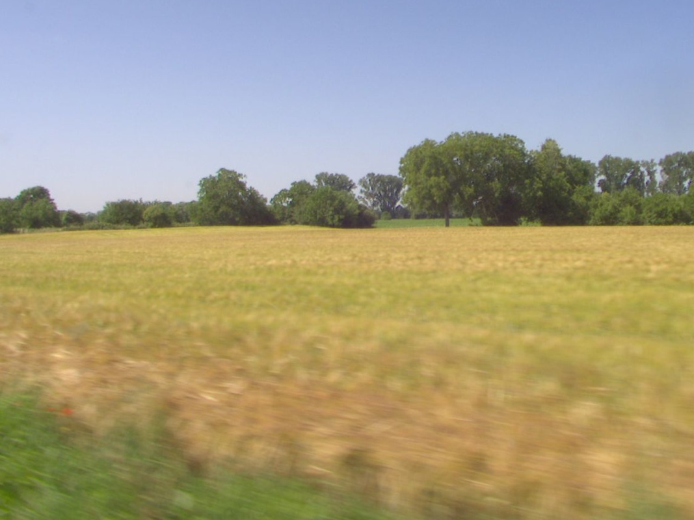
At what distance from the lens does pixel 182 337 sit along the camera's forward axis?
7.51m

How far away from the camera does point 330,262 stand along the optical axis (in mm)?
20608

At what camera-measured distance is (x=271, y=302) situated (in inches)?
493

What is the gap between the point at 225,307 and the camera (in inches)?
463

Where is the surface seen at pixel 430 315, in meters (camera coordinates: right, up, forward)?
(1.40, -0.88, 10.52)

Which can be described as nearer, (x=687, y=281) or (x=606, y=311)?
(x=606, y=311)

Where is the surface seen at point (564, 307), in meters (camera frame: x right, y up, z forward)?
(3.56, -0.76, 10.26)

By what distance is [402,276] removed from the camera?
15.5 metres

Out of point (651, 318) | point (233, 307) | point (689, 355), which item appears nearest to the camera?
point (689, 355)

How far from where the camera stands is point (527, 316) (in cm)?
956

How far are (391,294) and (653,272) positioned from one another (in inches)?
278

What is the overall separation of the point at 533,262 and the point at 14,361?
14.9 metres

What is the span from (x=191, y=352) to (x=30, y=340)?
70.5 inches

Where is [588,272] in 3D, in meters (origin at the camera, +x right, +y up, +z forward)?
(5.64, -0.28, 14.52)

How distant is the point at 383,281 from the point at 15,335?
29.5 ft

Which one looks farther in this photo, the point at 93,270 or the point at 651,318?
the point at 93,270

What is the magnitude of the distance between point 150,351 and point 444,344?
310 cm

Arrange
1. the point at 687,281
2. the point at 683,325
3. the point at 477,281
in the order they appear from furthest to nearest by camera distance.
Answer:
1. the point at 477,281
2. the point at 687,281
3. the point at 683,325

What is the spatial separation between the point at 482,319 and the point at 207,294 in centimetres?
620

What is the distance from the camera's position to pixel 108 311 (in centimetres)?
1046

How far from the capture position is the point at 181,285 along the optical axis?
15301 millimetres

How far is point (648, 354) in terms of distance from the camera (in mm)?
6528

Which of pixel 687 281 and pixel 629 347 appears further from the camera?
pixel 687 281
